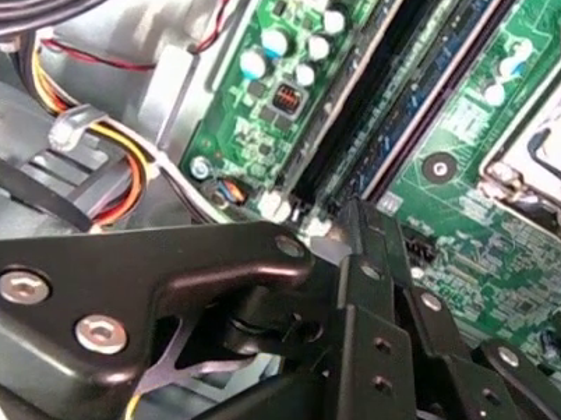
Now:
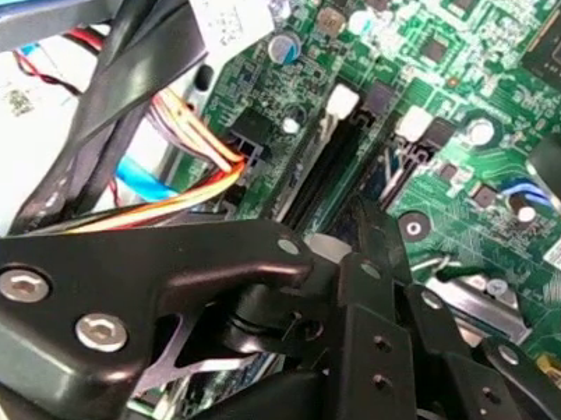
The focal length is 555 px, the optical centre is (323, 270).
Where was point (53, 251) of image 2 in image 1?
on the gripper
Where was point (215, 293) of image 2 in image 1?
on the gripper
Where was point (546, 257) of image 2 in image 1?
out of view
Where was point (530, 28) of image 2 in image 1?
out of view
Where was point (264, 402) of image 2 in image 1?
on the gripper
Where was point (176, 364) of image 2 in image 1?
on the gripper
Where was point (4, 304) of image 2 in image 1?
on the gripper
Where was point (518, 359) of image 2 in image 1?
on the gripper
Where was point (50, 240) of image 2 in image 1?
on the gripper
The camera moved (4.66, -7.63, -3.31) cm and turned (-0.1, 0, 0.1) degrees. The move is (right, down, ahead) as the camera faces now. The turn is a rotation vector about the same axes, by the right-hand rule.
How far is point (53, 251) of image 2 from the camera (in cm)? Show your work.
Match in image 1: it moves with the camera, so can't triangulate
Depth ~ 8.4 cm
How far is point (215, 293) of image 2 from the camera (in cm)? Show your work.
Match in image 1: it moves with the camera, so can't triangulate
Depth ~ 10.4 cm
